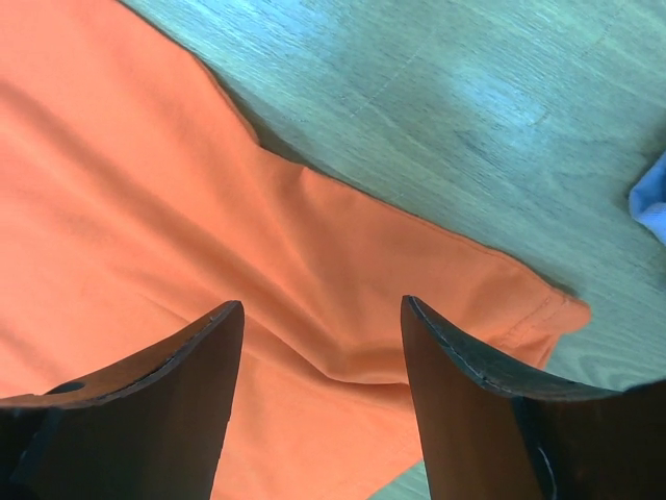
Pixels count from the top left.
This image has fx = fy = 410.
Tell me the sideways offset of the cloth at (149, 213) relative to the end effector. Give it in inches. 3.2 inches to the left
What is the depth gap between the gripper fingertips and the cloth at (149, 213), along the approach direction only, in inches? 2.3 inches
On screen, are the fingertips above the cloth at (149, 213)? no
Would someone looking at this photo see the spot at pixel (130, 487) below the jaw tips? yes
